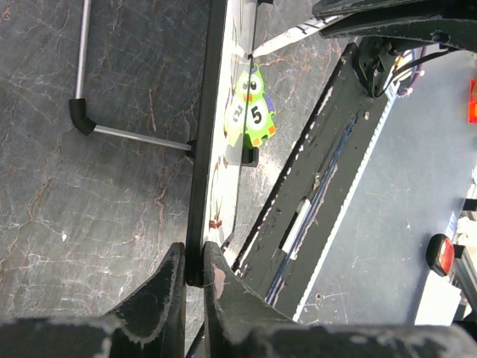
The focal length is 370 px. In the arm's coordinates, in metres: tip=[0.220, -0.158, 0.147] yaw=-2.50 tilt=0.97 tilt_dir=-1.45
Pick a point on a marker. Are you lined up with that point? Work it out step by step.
Marker: at (311, 25)
Spot straight below the gripper: (79, 219)
Gap right in the image ≈ 0.132 m
Gap up in the image ≈ 0.133 m
Image right, in the arm's axes = (cos(yaw), sin(yaw)) = (cos(-2.50), sin(-2.50)) = (-0.801, -0.598)
Image up, in the arm's axes = (-sin(yaw), cos(yaw)) = (0.598, -0.801)
Move = gap right × image right + gap up × image up = 0.132 × (-0.801, -0.598) + 0.133 × (0.598, -0.801) = (-0.026, -0.185) m
Target = tip + move = (0.220, -0.158) + (-0.026, -0.185) = (0.194, -0.343) m
Distance to move = √((-0.026)² + (-0.185)²) = 0.187 m
Lined up (within 0.02 m)? 0.187 ≥ 0.02, so no
